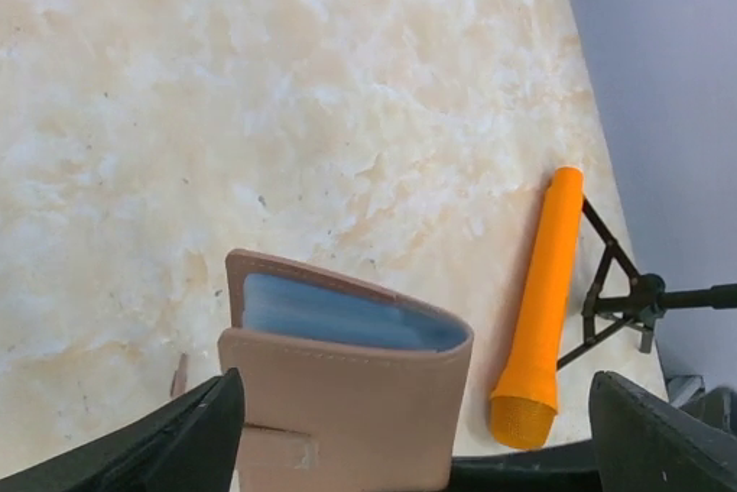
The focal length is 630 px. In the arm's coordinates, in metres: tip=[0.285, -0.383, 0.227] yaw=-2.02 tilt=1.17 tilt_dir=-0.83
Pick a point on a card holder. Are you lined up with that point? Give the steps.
Card holder: pixel (348, 408)
Where the gripper would land if lowered vertically: (320, 390)
Error right in the image: about 0.010 m
Error up in the image: about -0.005 m
Image right, in the arm's axes = (cos(yaw), sin(yaw)) = (cos(-2.02), sin(-2.02)) = (-0.434, -0.901)
Image up, in the arm's axes = (-sin(yaw), cos(yaw)) = (0.901, -0.434)
Move = error right * image right + error up * image up = 0.010 * (-0.434, -0.901) + (-0.005) * (0.901, -0.434) = (-0.009, -0.007) m
Target = tip + move = (0.285, -0.383) + (-0.009, -0.007) = (0.276, -0.390) m
Length of the move = sqrt((-0.009)^2 + (-0.007)^2) = 0.011 m
Lined up (within 0.02 m)? 0.011 < 0.02, so yes
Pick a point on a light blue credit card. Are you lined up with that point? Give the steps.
Light blue credit card: pixel (348, 314)
Where the gripper would land if lowered vertically: (320, 390)
Error right in the image: about 0.007 m
Error up in the image: about 0.022 m
Image right, in the arm's axes = (cos(yaw), sin(yaw)) = (cos(-2.02), sin(-2.02)) = (-0.434, -0.901)
Image up, in the arm's axes = (-sin(yaw), cos(yaw)) = (0.901, -0.434)
Move = error right * image right + error up * image up = 0.007 * (-0.434, -0.901) + 0.022 * (0.901, -0.434) = (0.017, -0.016) m
Target = tip + move = (0.285, -0.383) + (0.017, -0.016) = (0.302, -0.399) m
Length of the move = sqrt(0.017^2 + (-0.016)^2) = 0.023 m
Lined up (within 0.02 m)? 0.023 >= 0.02, so no
